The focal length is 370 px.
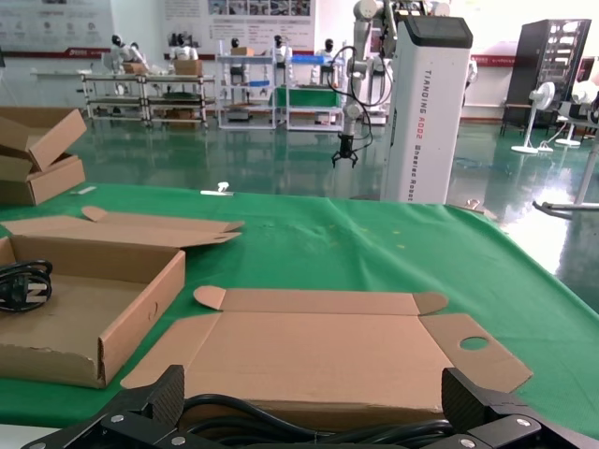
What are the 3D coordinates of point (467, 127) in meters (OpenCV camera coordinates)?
(2.161, -1.279, 4.739)

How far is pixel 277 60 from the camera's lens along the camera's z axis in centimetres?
423.7

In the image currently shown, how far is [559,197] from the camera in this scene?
2.732 m

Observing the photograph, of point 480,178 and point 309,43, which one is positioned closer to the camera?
point 480,178

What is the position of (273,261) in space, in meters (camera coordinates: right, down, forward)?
(-0.040, 0.052, 0.534)

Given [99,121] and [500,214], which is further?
[99,121]

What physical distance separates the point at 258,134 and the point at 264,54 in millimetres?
1007

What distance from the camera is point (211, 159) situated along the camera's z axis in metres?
3.267

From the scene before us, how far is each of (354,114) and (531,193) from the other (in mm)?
1743

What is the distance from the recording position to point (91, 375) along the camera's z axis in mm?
303

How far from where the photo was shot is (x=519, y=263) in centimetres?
55.3

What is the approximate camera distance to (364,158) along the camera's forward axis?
3.433 metres

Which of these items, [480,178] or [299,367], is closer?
[299,367]

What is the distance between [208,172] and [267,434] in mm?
2815

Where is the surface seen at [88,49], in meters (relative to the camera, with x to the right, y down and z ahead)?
(-2.793, -2.324, 4.759)

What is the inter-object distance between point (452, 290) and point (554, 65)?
4.843 meters

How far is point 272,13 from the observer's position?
180.33 inches

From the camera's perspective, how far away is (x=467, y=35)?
1389 mm

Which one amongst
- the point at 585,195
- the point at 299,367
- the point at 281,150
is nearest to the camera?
the point at 299,367

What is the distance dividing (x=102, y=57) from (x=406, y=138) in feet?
15.661

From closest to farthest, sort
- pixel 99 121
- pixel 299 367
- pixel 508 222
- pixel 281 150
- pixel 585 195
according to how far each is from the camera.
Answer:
pixel 299 367, pixel 508 222, pixel 585 195, pixel 281 150, pixel 99 121

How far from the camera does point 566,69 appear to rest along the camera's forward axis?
4.072 metres

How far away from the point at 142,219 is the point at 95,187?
0.249m
